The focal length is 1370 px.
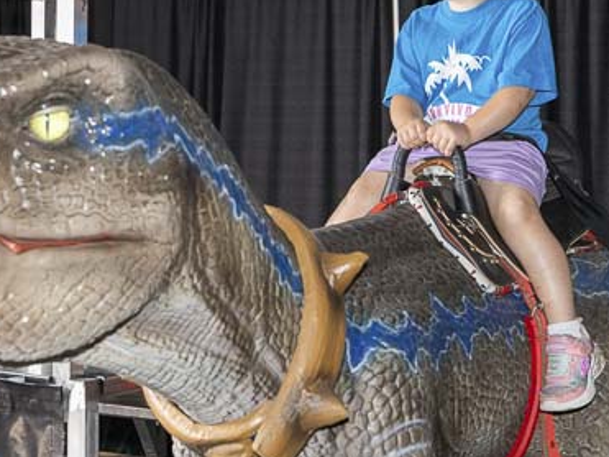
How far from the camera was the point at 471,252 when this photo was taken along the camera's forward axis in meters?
1.70

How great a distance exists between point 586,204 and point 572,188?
0.11 ft

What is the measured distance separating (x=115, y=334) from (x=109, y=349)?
0.05 feet

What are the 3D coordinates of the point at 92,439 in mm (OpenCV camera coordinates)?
(-402, 401, 2587)

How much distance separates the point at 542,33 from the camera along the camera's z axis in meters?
2.02

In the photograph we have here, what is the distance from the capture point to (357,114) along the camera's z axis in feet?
20.5

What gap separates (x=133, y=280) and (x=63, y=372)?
1.53 m

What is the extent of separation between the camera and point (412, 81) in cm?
213

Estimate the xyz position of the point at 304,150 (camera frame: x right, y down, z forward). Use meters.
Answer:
(0.00, -0.36, 6.32)

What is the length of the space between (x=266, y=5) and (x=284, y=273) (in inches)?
205

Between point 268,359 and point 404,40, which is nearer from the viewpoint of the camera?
point 268,359

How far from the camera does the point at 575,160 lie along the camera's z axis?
2204mm

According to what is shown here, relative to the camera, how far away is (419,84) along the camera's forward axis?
213 centimetres

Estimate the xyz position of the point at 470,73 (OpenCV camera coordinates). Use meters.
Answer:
(0.24, -0.23, 2.03)

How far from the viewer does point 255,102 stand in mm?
6459

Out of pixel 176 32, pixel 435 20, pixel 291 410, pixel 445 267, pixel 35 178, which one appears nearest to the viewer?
pixel 35 178

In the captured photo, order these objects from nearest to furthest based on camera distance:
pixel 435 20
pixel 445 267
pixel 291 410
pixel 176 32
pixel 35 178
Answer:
pixel 35 178
pixel 291 410
pixel 445 267
pixel 435 20
pixel 176 32

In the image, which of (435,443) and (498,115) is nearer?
(435,443)

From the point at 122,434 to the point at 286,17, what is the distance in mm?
2515

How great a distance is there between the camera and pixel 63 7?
7.83ft

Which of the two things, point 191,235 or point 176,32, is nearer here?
point 191,235

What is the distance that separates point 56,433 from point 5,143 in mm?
1705

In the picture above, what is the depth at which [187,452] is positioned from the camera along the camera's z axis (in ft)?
4.88
